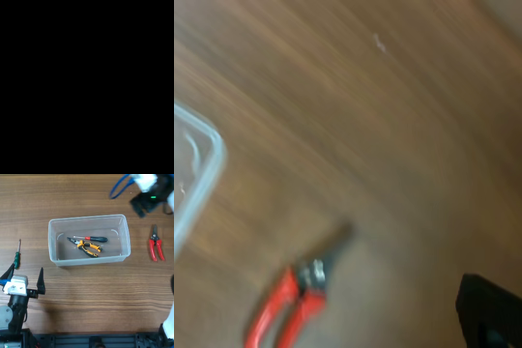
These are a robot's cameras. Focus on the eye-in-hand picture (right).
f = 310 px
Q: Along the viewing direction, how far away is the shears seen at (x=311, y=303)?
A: The camera is 0.331 m from the shears seen at (x=311, y=303).
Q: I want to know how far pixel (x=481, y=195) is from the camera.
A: Maybe 0.386 m.
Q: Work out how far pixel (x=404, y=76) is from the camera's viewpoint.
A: I'd say 0.343 m.
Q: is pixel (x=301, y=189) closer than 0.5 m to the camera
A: yes
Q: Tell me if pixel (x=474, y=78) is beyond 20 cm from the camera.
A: yes
